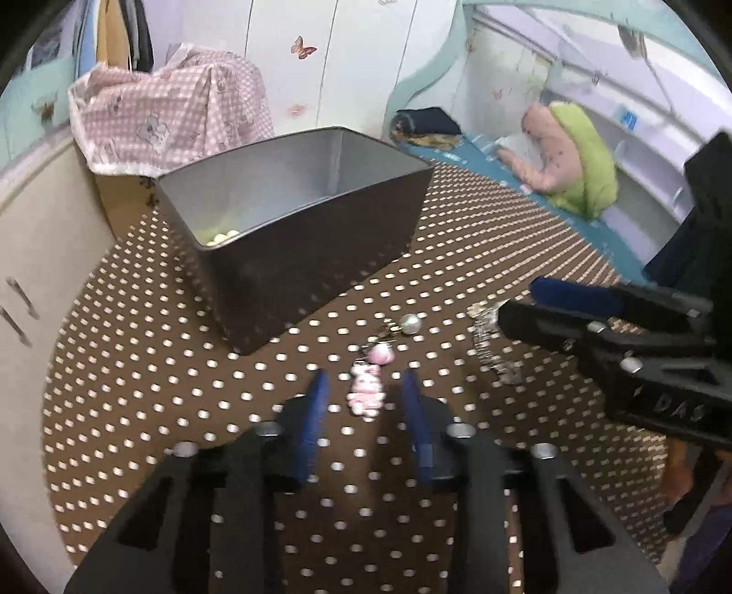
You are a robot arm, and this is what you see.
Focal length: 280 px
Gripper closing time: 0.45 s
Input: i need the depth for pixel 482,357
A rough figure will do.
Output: 15 cm
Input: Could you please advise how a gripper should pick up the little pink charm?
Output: Gently, with a light, centred pinch.
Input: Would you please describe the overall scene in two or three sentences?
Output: A gripper is positioned over a surface covered in brown cloth with white polka dots, where a small pink charm, a silvery chain-like item and a dark box are lying. Behind it are a pink checked cloth, pale walls with a butterfly decoration, and what looks like a bed area with pink and green soft items. Part of another black mechanical device is visible on the right.
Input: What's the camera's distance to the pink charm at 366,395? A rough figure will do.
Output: 13 cm
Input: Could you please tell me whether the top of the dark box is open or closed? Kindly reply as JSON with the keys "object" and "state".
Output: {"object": "dark box", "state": "open"}
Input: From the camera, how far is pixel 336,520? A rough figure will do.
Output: 9 cm
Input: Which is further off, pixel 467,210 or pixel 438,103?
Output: pixel 438,103
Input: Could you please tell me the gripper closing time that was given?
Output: The gripper closing time given is 0.45 s.
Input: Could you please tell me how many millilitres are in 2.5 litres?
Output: 2,500 millilitres.
